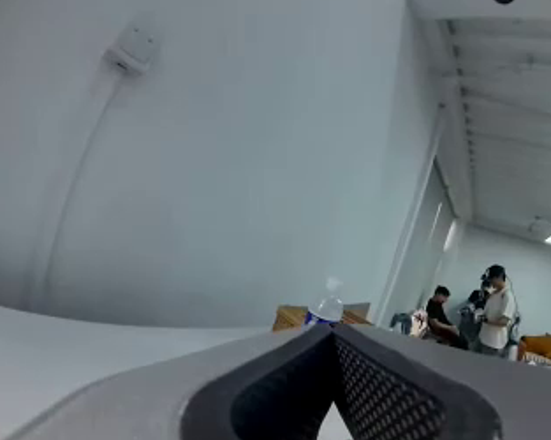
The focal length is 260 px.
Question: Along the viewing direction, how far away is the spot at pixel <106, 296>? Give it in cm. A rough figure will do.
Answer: Approx. 55 cm.

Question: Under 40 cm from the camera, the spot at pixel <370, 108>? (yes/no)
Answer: No.

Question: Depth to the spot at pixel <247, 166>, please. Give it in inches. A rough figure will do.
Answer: Approx. 29 in.

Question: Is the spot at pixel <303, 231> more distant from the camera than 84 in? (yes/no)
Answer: No.

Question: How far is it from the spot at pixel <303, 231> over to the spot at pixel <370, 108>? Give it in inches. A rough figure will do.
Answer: Approx. 25 in.

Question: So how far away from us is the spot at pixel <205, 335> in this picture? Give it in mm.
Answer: Approx. 574 mm.

